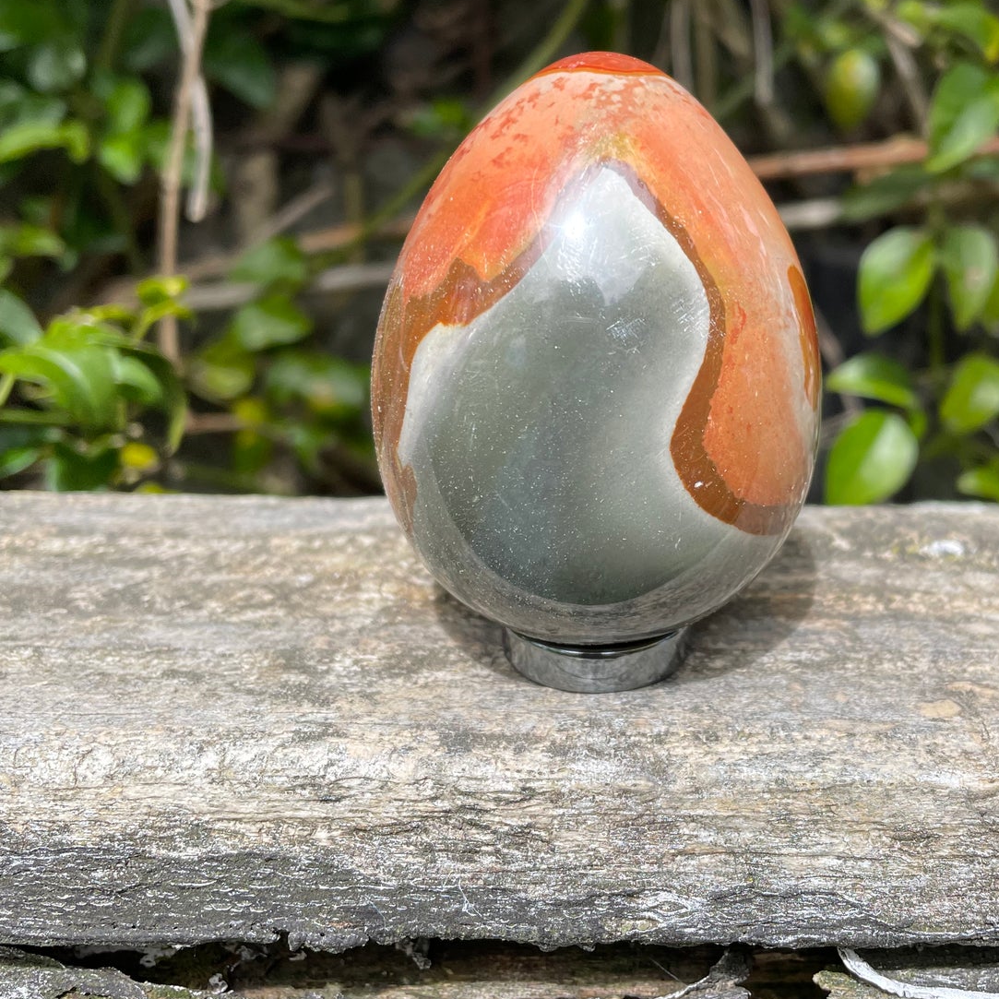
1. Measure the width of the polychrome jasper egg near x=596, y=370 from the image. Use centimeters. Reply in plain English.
The width of the polychrome jasper egg near x=596, y=370 is 6 cm.
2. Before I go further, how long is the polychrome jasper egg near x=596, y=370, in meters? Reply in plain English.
In the real world, the longest dimension of the polychrome jasper egg near x=596, y=370 is about 0.09 m.
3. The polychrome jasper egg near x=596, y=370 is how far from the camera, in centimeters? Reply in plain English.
The camera sees the polychrome jasper egg near x=596, y=370 at a depth of 23 cm.
